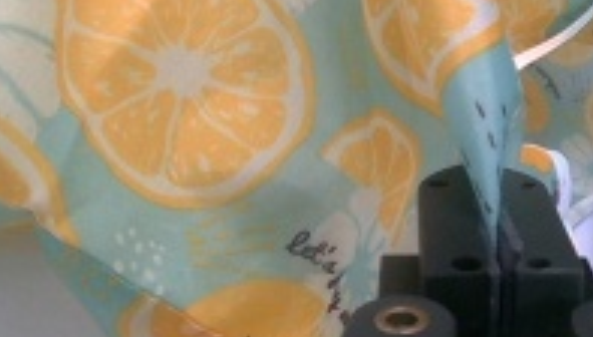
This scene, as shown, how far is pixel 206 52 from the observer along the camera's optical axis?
18.5 cm

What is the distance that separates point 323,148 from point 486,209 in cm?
8.6

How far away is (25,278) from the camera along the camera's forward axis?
21.5cm

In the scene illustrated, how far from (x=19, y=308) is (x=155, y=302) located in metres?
0.041

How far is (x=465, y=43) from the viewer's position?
112mm

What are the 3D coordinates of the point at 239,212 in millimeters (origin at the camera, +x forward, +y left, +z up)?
(189, 15, -12)

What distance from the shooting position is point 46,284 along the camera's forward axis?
0.706 ft

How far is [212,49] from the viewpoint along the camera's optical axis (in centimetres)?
18.5

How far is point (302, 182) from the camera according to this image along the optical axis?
0.608ft

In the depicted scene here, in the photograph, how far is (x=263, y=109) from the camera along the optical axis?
185mm

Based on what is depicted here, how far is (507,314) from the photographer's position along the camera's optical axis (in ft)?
0.275

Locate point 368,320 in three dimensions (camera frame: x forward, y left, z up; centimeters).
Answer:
(7.7, -0.9, -1.8)

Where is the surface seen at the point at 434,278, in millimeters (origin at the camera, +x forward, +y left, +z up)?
(84, -18, -14)

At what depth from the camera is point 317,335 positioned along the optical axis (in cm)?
19.0
